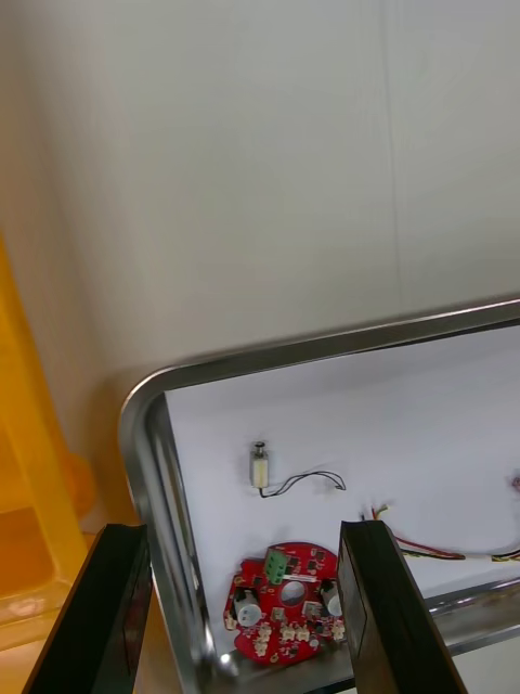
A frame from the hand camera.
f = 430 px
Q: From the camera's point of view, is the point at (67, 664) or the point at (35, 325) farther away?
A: the point at (35, 325)
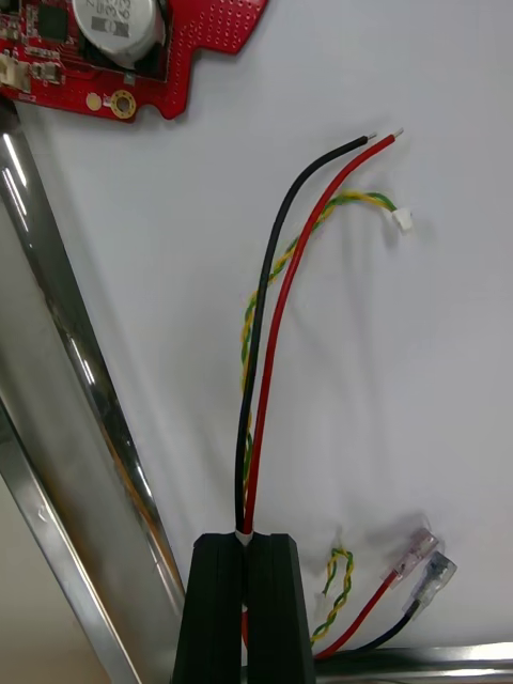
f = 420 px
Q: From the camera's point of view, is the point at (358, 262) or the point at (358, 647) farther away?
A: the point at (358, 647)
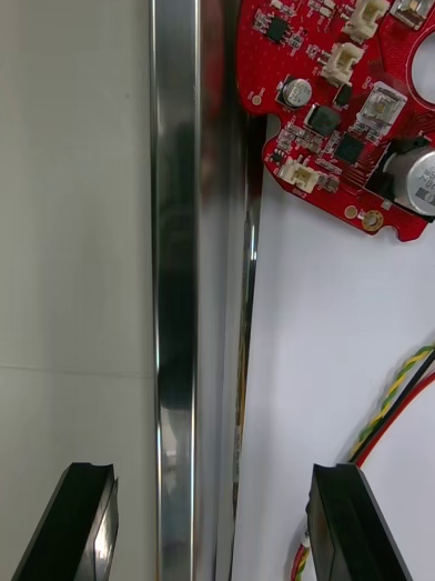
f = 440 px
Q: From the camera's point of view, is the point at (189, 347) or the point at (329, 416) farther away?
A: the point at (329, 416)
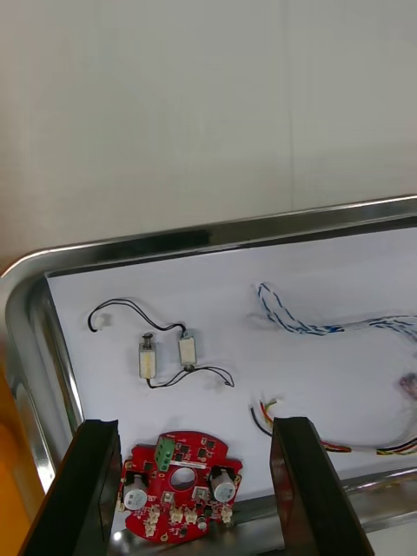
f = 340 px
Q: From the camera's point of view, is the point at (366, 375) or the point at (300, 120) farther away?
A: the point at (366, 375)
